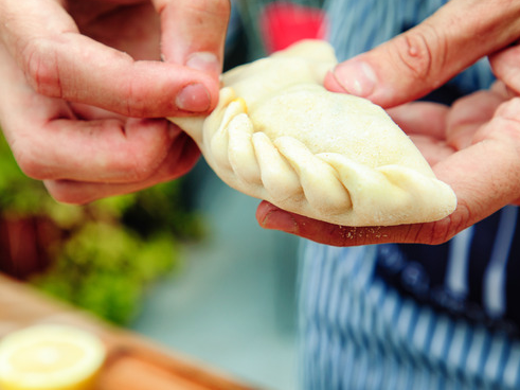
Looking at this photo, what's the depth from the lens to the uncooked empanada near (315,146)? Looking through the camera, the uncooked empanada near (315,146) is about 10.8 inches away.
